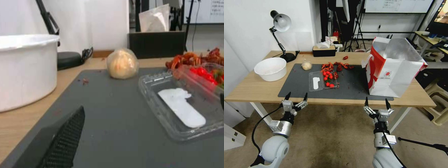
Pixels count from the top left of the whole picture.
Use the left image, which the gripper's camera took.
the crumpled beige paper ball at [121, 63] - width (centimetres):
9
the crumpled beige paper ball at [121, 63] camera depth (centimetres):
43
